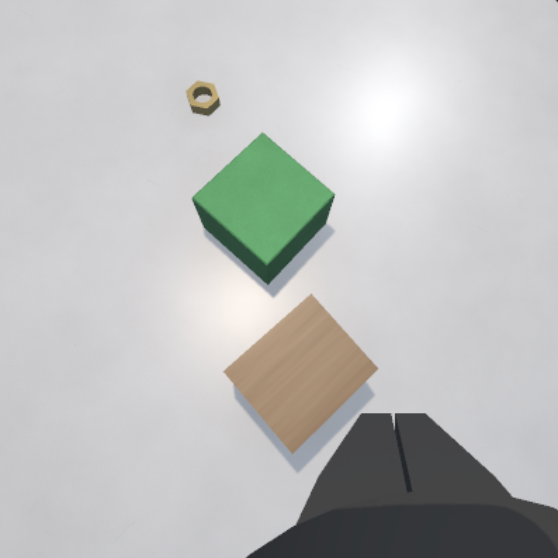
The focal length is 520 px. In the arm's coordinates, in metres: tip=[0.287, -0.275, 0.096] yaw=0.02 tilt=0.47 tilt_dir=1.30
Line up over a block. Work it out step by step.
Block: pixel (301, 373)
Spot straight below the gripper: (323, 409)
Gap right in the picture ≈ -0.017 m
Gap up in the picture ≈ 0.018 m
Picture right, in the arm's axes = (cos(yaw), sin(yaw)) = (cos(0.02), sin(0.02)) = (1.000, 0.020)
Picture up, in the arm's axes = (-sin(yaw), cos(yaw)) = (-0.020, 1.000)
Move = gap right × picture right + gap up × picture up = -0.017 × (1.000, 0.020) + 0.018 × (-0.020, 1.000) = (-0.017, 0.018) m
Goal = tip + move = (0.287, -0.275) + (-0.017, 0.018) = (0.270, -0.257) m
Length of the move = √((-0.017)² + 0.018²) = 0.025 m
Lined up before moving (within 0.02 m)? 0.025 ≥ 0.02, so no
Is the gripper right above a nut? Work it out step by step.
Nut: pixel (201, 90)
Spot straight below the gripper: (323, 409)
Gap right in the picture ≈ -0.086 m
Gap up in the picture ≈ 0.204 m
Picture right, in the arm's axes = (cos(yaw), sin(yaw)) = (cos(0.02), sin(0.02)) = (1.000, 0.020)
Picture up, in the arm's axes = (-sin(yaw), cos(yaw)) = (-0.020, 1.000)
Move = gap right × picture right + gap up × picture up = -0.086 × (1.000, 0.020) + 0.204 × (-0.020, 1.000) = (-0.090, 0.202) m
Goal = tip + move = (0.287, -0.275) + (-0.090, 0.202) = (0.197, -0.073) m
Length of the move = √((-0.090)² + 0.202²) = 0.221 m
Lined up (within 0.02 m)? 0.221 ≥ 0.02, so no
